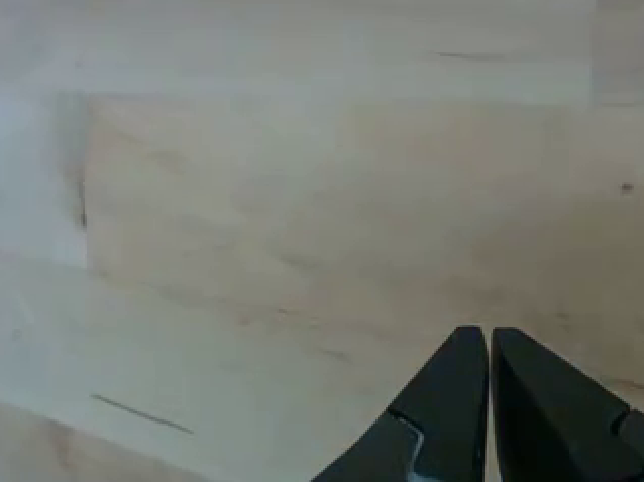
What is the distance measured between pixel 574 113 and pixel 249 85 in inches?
2.64

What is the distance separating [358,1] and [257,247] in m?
0.06

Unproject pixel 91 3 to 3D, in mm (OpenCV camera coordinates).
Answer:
(-51, -54, 162)

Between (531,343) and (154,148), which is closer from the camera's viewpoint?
(531,343)

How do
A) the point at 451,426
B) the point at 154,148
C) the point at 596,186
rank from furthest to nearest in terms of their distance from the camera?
the point at 154,148 → the point at 596,186 → the point at 451,426

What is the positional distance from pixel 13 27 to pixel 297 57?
0.293ft

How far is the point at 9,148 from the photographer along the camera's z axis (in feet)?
0.63

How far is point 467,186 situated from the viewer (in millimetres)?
113

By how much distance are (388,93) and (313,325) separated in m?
0.05

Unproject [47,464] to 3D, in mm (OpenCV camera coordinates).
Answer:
(-79, 66, 208)

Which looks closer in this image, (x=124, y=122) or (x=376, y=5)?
(x=376, y=5)

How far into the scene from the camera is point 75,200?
0.583 feet

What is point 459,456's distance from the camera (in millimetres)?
63

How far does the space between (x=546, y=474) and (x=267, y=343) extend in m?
0.08

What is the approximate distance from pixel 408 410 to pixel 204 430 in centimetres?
10.1

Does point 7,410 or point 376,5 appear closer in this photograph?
point 376,5

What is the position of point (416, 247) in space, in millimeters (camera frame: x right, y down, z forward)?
(18, 1, 121)

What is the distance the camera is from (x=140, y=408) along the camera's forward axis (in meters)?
0.18

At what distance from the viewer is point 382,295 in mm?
127

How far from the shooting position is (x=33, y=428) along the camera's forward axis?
0.685 ft

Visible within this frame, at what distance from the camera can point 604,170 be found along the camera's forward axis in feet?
0.32

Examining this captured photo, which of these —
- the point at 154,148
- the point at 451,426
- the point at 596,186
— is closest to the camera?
the point at 451,426

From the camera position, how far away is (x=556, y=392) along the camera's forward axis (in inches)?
2.99
